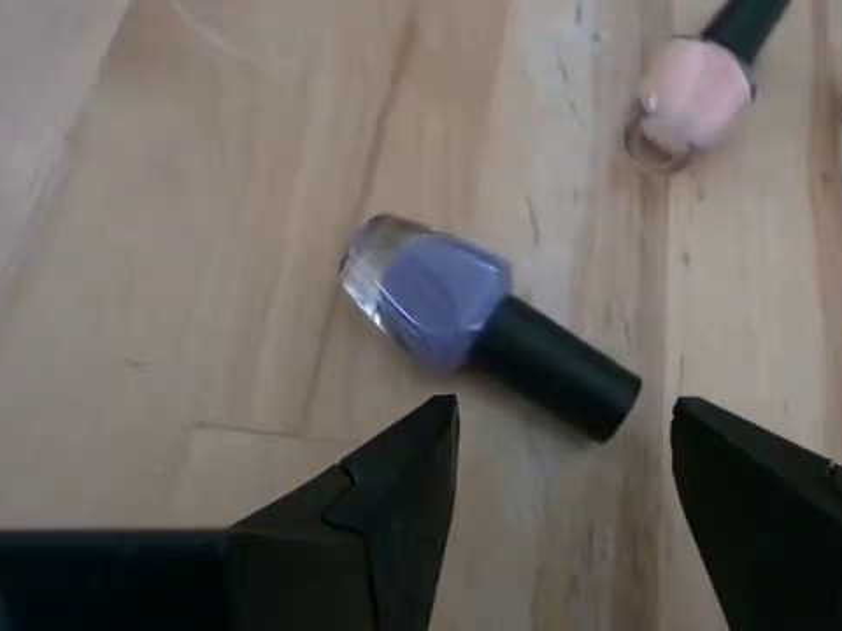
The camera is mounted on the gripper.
**Question:** To close the gap between the pale pink nail polish bottle at 697,86 and the purple nail polish bottle at 427,283 by moving only the pale pink nail polish bottle at 697,86, which way should the arm slide it in the image, right or left?
**Answer:** left

**Question:** Which object has less sideways clearance from the picture's left border, the pale pink nail polish bottle at 697,86 or the purple nail polish bottle at 427,283?
**Answer:** the purple nail polish bottle

